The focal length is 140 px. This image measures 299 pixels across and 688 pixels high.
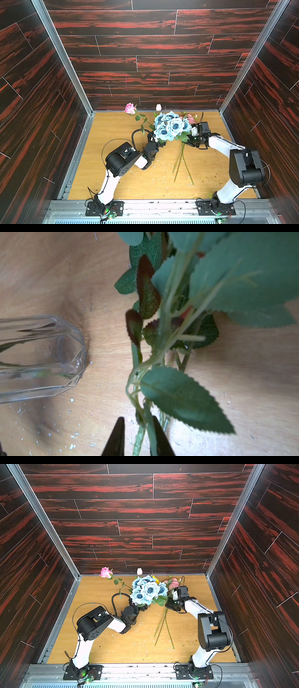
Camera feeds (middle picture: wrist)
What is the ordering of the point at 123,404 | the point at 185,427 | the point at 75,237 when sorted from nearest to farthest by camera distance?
1. the point at 185,427
2. the point at 123,404
3. the point at 75,237

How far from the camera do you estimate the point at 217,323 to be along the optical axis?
0.415 feet

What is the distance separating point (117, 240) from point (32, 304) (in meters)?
0.231

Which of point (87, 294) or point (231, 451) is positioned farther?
point (87, 294)

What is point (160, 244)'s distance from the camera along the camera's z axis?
0.389 ft

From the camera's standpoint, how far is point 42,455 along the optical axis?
0.278 meters

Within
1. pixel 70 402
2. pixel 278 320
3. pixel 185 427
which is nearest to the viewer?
pixel 278 320

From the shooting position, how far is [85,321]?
0.196m

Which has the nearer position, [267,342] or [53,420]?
[267,342]

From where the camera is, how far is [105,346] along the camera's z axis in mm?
182

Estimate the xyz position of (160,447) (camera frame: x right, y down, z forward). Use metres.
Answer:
(0.005, 0.047, 0.068)

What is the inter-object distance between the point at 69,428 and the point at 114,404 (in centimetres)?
12.5

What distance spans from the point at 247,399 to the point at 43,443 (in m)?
0.377

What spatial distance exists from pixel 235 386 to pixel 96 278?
0.631 feet

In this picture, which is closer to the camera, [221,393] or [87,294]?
[221,393]

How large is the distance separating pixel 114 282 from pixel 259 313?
0.480 feet

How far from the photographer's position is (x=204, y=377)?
0.438 ft

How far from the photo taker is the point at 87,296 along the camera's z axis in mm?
191

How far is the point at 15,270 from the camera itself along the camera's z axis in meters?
0.293

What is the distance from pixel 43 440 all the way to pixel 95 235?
377 millimetres

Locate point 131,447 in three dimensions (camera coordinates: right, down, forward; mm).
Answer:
(-24, 122, 172)

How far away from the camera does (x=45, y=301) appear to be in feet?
0.787

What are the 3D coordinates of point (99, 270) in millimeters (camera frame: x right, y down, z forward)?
(-69, -92, 180)
